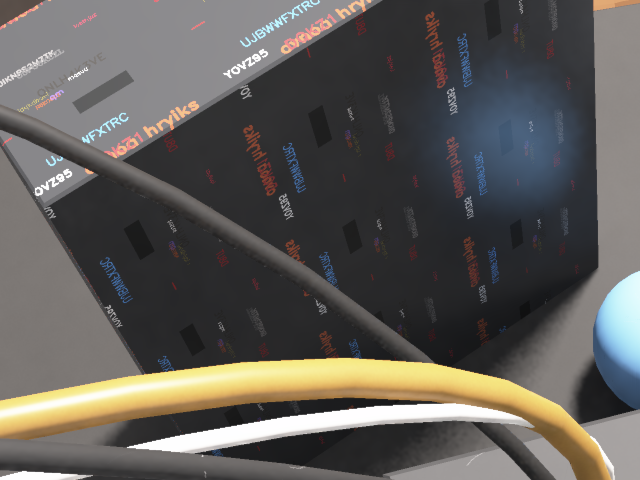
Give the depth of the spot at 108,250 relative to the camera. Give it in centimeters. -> The camera is 36.6 cm from the spot at 108,250.
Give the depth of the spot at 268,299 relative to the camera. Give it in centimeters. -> The camera is 42.4 cm from the spot at 268,299.
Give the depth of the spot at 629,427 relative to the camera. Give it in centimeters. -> The camera is 40.9 cm from the spot at 629,427.
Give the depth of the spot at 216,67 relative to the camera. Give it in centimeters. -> The camera is 35.4 cm from the spot at 216,67.
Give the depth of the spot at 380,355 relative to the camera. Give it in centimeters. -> The camera is 48.8 cm from the spot at 380,355.
